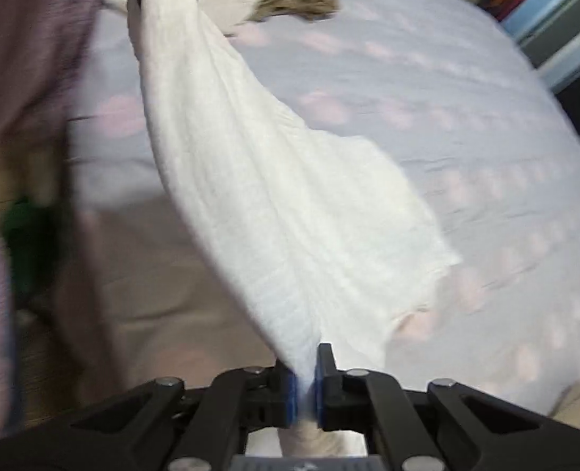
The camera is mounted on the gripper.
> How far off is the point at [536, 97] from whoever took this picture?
1262 millimetres
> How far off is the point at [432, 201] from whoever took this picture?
649 millimetres
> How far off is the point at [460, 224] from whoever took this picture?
659 millimetres
